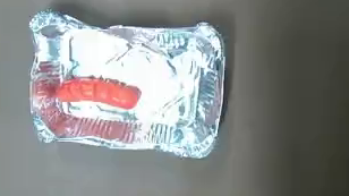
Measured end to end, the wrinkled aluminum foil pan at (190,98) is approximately 226 millimetres.
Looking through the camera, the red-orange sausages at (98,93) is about 542 millimetres away.
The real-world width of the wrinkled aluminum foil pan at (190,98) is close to 144 millimetres.
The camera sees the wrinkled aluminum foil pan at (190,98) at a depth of 541 millimetres.
